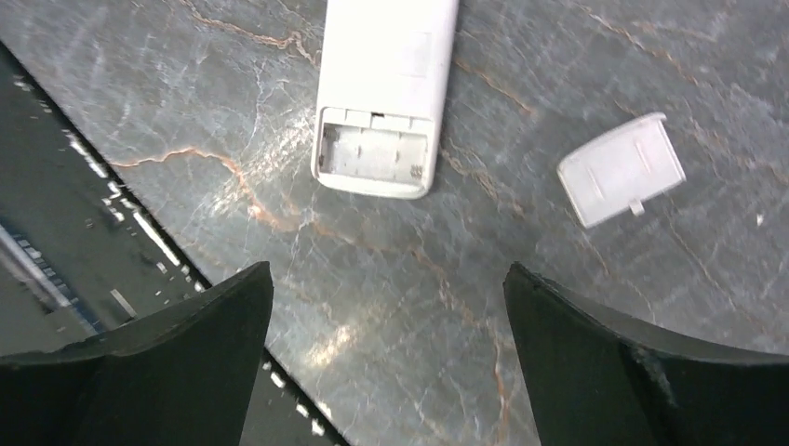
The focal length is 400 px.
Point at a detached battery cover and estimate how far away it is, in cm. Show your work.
Location: (622, 169)
Opposite edges: (570, 198), (673, 149)
Size in the image = √((673 - 570)² + (198 - 149)²) = 114 px
Physical size ≈ 4.9 cm
Distance = focal length × physical size / size in the image = 400 × 4.9 / 114 = 17.2 cm
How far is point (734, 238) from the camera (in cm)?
18.3
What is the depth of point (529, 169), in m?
0.185
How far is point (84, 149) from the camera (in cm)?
19.8
